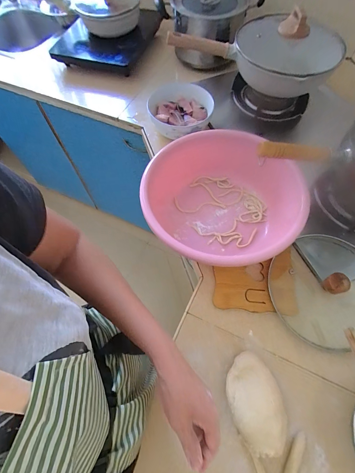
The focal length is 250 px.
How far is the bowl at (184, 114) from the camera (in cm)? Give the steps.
Endpoints: (147, 108), (214, 108)
Real size ≈ 18.0 cm
Size in pixels = 214 - 147 = 67 px
Depth = focal length · real size / size in pixels = 250 · 18.0 / 67 = 67.2 cm
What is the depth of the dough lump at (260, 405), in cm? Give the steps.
Endpoints: (243, 351), (276, 458)
Real size ≈ 17.7 cm
Size in pixels = √((276 - 243)² + (458 - 351)²) = 112 px
Depth = focal length · real size / size in pixels = 250 · 17.7 / 112 = 39.5 cm
